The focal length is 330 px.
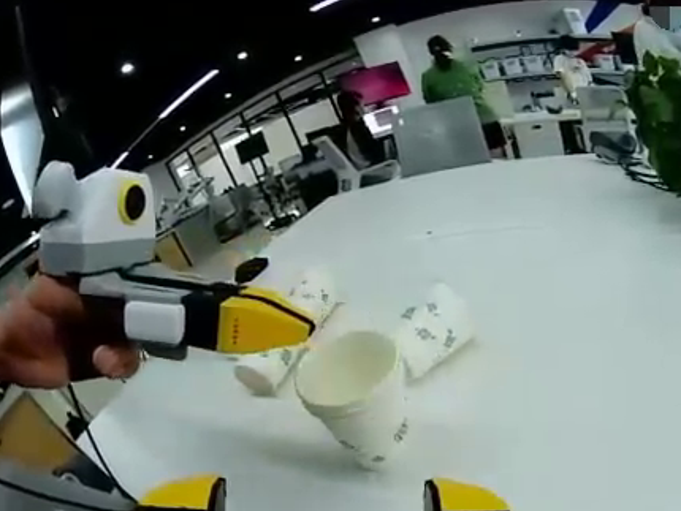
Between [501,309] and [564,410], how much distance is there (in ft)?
0.526

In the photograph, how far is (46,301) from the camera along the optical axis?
14.7 centimetres

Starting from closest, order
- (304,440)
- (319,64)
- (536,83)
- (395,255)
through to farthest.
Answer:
1. (304,440)
2. (395,255)
3. (536,83)
4. (319,64)

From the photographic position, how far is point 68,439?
1.231 m

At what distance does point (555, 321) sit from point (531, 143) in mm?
2533

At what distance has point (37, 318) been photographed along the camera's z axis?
0.472ft

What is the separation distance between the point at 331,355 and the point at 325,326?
0.217 metres

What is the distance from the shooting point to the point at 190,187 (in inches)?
205.26

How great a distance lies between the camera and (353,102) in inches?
86.72

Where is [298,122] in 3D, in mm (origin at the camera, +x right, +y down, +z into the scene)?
(-625, -2127, 4950)

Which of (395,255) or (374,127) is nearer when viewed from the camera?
(395,255)

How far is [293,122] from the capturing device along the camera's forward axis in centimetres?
496.8

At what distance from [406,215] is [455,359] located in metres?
0.504

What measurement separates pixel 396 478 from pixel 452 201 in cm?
67.0

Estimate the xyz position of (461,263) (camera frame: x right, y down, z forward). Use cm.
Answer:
(18.4, 0.7, 48.4)

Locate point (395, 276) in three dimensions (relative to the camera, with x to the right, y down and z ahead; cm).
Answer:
(8.6, 3.1, 52.0)

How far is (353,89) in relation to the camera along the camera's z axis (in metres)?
2.718

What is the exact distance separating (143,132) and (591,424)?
18.513ft

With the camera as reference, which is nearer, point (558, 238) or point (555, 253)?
point (555, 253)

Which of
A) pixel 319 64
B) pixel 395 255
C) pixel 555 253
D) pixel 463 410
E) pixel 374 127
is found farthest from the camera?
pixel 319 64

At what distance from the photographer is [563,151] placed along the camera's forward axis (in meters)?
2.145

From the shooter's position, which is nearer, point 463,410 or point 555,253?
point 463,410

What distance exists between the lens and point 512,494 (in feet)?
0.530
